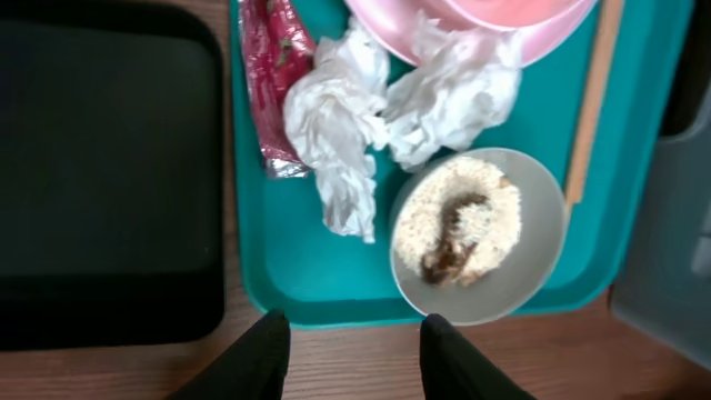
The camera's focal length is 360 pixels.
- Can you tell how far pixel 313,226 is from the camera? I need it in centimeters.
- Pixel 313,226 sits about 25 cm away.
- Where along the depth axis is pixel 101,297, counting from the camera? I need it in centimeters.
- Around 24 cm.
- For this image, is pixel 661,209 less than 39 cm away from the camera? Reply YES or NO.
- YES
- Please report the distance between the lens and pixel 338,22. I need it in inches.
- The camera is 9 in from pixel 338,22.
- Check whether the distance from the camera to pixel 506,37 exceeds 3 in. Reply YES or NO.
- YES
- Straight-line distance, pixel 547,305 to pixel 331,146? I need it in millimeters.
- Approximately 234 mm.
